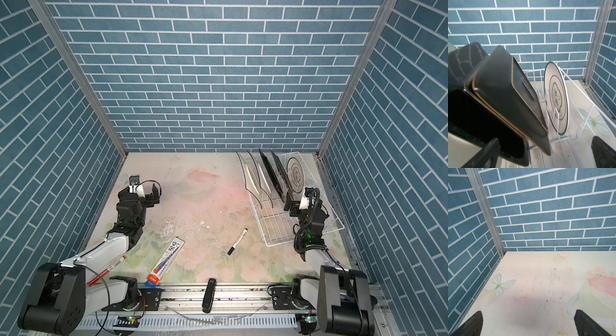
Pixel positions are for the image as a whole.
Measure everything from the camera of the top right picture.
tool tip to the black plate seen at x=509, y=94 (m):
0.067
